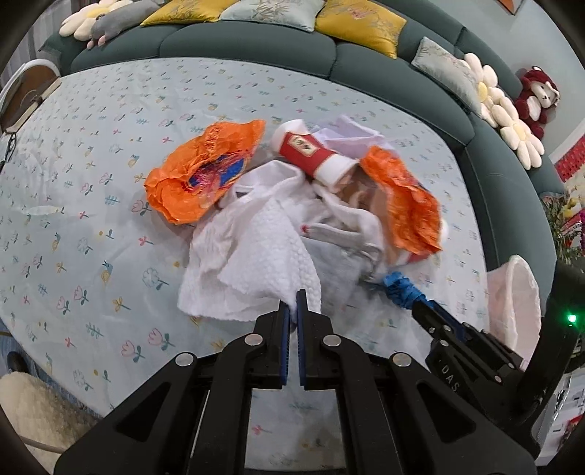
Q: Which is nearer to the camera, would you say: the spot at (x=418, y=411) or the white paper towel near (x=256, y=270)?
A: The spot at (x=418, y=411)
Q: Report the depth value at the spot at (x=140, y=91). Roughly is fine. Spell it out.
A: Twenty-six centimetres
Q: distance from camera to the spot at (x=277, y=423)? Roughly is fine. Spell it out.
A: Fourteen centimetres
